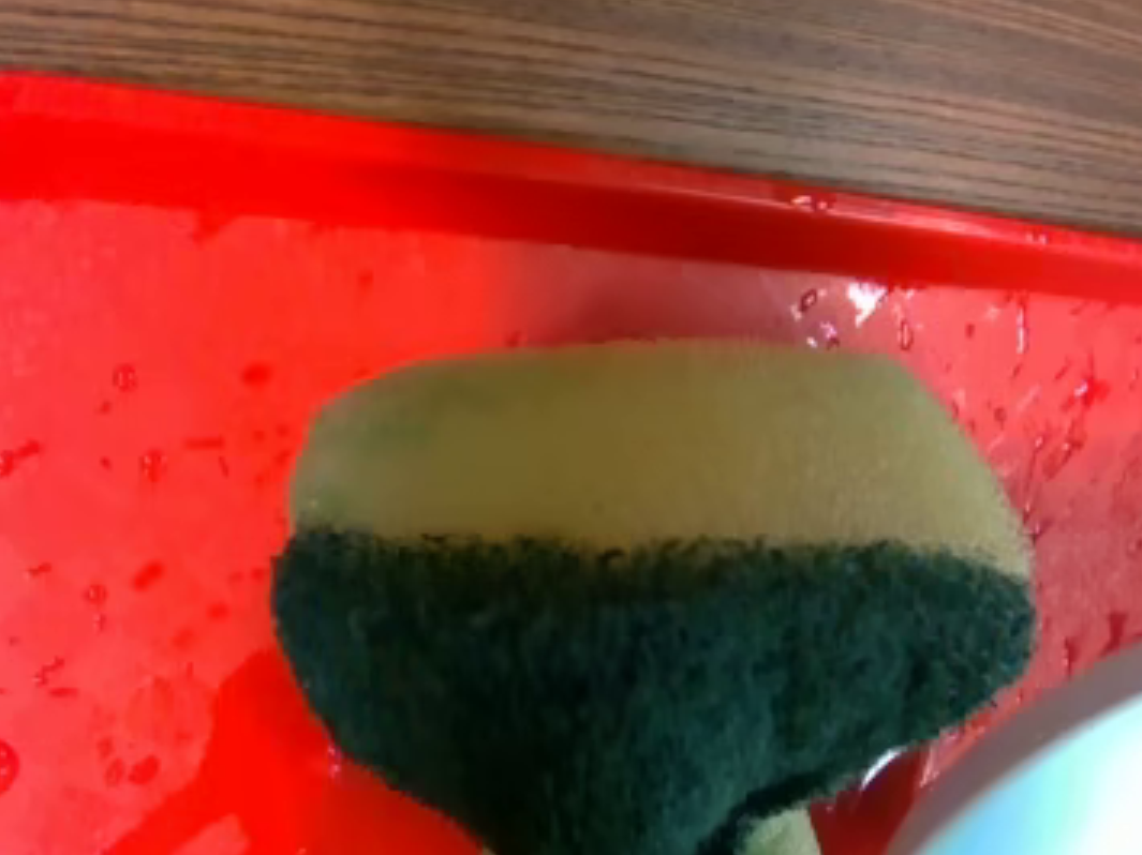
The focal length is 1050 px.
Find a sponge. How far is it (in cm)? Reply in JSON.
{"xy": [654, 564], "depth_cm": 6.9}
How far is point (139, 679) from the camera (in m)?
0.171
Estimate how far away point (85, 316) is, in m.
0.149
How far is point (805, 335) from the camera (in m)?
0.212
